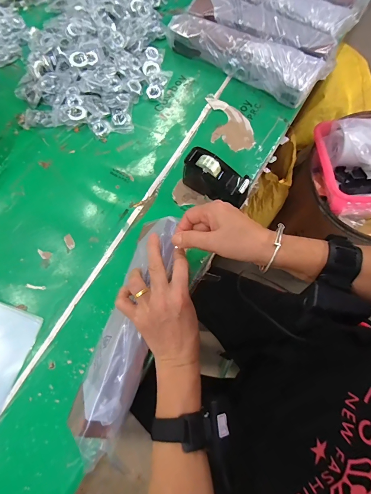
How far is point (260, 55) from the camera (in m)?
0.54
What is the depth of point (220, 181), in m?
0.46
